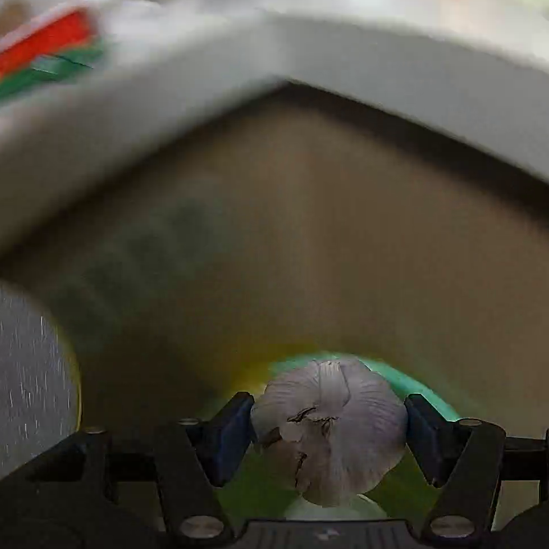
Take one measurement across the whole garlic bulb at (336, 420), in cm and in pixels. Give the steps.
True size ~ 4.2 cm
Endpoints: (282, 473), (381, 377)
Size in the image = sqrt((381 - 282)**2 + (473 - 377)**2) = 138 px
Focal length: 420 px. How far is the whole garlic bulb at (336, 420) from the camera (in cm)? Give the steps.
Depth = focal length * true size / size in the image = 420 * 4.2 / 138 = 12.8 cm
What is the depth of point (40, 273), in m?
0.251
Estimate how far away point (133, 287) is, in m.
0.317
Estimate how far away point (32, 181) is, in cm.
20.0
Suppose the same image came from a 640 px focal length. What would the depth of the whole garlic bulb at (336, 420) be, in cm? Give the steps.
Depth = focal length * true size / size in the image = 640 * 4.2 / 138 = 19.5 cm
